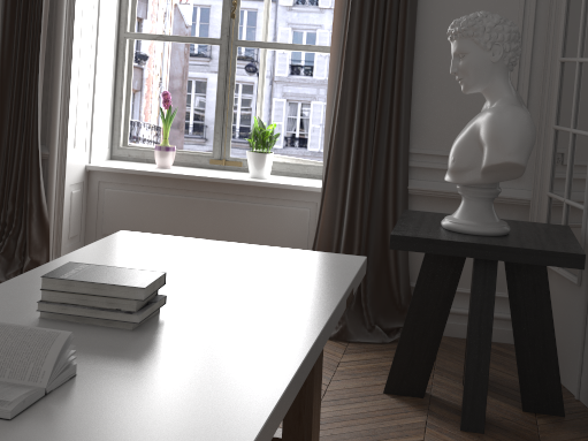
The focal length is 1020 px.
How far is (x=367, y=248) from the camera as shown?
5363 millimetres

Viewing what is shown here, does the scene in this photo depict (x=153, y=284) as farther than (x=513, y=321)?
No

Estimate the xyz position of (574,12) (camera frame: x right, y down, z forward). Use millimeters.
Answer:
(1347, -998, 4822)

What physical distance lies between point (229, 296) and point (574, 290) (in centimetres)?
237

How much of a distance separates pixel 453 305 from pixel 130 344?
343cm

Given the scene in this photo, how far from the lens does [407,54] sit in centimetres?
529

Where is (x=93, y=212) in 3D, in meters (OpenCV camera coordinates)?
(-1.22, -0.05, 6.18)

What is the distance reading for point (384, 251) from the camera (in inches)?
213

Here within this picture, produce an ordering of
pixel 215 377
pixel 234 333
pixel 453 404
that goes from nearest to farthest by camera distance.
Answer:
1. pixel 215 377
2. pixel 234 333
3. pixel 453 404

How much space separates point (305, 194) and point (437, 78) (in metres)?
1.08

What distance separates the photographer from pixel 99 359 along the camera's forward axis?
2192 mm

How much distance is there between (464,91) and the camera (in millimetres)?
4212

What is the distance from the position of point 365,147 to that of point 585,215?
1.22 metres

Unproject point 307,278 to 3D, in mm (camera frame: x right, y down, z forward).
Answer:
(42, 174, 3147)

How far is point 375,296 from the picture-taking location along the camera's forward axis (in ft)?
17.7

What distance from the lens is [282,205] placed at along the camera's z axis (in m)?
5.97

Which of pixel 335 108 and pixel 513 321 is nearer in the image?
pixel 513 321

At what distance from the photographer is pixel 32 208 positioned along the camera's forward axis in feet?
18.7

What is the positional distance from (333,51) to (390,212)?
0.90 meters

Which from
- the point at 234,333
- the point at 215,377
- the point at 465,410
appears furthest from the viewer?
the point at 465,410

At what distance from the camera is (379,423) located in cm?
413

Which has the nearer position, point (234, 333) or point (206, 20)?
point (234, 333)

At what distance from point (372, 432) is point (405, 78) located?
2034 mm
